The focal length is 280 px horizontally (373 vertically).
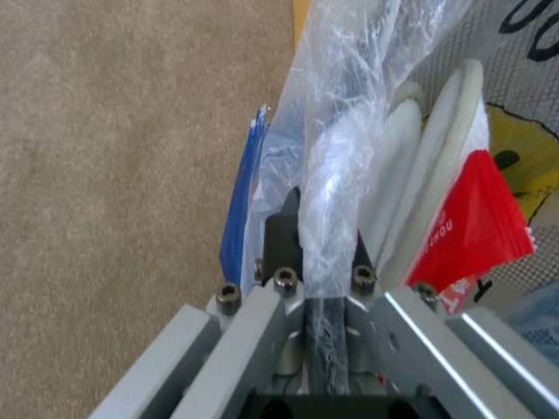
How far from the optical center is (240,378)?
0.209 feet

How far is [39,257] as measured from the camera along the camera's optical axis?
0.36m

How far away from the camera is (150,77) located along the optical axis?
0.49m

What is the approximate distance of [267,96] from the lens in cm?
53.5

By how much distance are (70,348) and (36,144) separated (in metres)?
0.23

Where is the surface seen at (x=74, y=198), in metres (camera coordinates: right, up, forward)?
(-0.289, 0.015, 0.397)

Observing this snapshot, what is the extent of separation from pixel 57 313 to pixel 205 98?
32.3cm

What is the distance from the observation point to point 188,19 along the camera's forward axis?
1.820 ft

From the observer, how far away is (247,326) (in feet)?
0.25

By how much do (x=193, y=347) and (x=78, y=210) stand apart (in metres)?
0.41

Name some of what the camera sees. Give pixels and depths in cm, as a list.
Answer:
- red wrapper [478, 227]: 11.7 cm

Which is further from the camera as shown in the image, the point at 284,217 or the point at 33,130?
the point at 33,130

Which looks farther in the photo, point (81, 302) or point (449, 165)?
point (81, 302)

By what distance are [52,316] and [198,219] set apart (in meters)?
0.20

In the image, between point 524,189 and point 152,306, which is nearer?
point 524,189

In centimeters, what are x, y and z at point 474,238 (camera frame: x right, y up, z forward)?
(8.1, -0.8, 11.9)

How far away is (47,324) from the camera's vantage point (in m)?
0.34

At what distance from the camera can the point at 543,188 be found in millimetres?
174
